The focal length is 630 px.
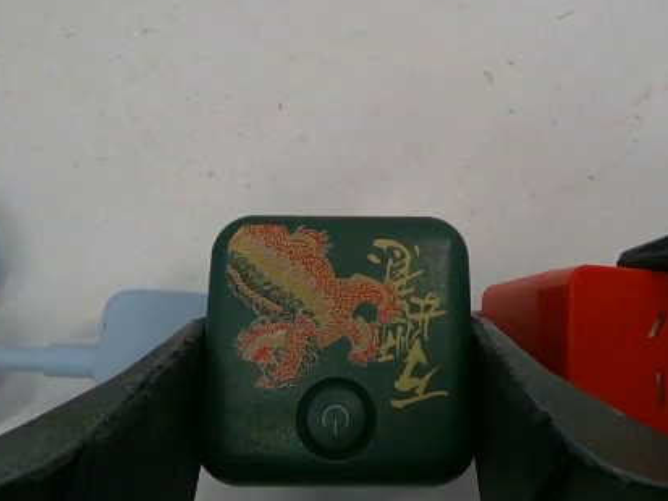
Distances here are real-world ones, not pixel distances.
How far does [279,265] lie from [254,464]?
0.040 meters

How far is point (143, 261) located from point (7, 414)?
70 mm

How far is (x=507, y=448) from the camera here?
10.7cm

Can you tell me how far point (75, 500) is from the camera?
0.079 m

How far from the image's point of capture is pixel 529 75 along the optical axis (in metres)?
0.299

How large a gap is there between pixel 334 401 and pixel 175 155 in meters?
0.170

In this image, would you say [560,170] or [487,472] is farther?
[560,170]

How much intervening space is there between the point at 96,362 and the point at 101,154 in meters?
0.090

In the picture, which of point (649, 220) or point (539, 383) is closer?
point (539, 383)

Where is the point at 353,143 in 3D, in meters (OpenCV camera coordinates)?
(0.009, -0.048, 0.277)

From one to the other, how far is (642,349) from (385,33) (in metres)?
0.210

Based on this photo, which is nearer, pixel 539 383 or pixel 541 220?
pixel 539 383

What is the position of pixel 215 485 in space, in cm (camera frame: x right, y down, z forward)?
(-4.1, 8.2, 22.6)

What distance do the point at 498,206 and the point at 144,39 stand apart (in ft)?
0.573

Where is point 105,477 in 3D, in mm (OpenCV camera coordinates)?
(-30, 30, 88)

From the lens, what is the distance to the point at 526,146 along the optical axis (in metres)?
0.286

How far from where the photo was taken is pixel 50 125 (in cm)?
26.6

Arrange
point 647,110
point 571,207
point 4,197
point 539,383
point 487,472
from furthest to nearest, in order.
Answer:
point 647,110 → point 571,207 → point 4,197 → point 487,472 → point 539,383

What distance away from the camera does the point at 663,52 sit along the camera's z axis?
12.35 inches

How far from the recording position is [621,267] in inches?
5.58

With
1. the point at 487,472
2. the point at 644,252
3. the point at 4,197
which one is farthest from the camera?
the point at 4,197

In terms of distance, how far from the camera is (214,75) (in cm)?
28.1

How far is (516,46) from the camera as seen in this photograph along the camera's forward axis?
305 mm
